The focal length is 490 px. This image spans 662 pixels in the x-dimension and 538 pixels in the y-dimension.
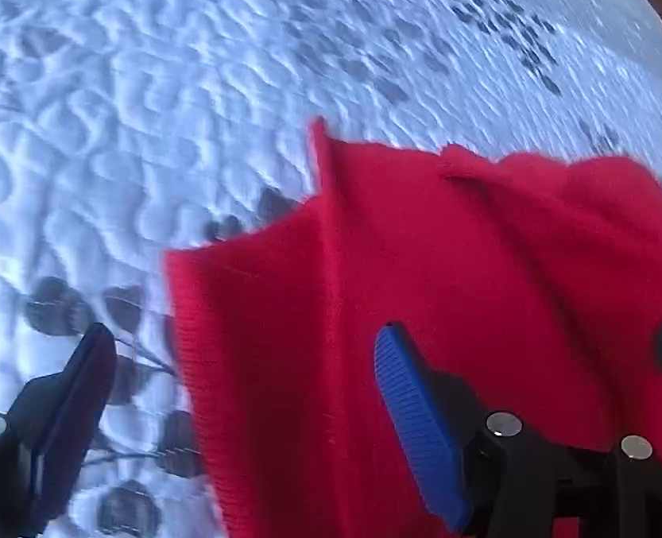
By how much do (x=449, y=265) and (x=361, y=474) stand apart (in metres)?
0.10

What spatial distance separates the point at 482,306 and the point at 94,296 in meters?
0.17

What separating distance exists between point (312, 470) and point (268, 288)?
6.7 cm

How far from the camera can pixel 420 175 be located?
0.811 feet

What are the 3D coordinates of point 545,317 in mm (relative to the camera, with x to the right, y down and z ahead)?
(110, 27, 231)

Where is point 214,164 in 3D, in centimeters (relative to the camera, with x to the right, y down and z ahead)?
(-5.0, -4.6, 20.5)

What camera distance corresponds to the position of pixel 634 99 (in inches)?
20.14

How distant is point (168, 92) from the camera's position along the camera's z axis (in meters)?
0.21

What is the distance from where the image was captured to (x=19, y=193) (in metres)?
0.15

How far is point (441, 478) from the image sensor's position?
8.4 centimetres

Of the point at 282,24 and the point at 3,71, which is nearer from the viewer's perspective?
the point at 3,71

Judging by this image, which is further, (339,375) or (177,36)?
(177,36)

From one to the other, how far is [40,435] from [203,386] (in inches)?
3.16

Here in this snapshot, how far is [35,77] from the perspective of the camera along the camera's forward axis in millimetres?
171

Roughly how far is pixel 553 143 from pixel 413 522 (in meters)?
0.33

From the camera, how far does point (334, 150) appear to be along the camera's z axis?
0.23 meters

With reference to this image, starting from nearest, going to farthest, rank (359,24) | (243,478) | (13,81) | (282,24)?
(243,478) → (13,81) → (282,24) → (359,24)

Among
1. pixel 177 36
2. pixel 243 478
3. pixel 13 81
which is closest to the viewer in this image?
pixel 243 478

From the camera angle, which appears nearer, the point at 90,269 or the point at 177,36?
the point at 90,269

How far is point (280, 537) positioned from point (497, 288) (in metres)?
0.15

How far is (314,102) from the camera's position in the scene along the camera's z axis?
0.25 m

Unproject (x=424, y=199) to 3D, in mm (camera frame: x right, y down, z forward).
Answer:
(47, -34, 239)

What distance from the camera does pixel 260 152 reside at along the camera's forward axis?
0.22m
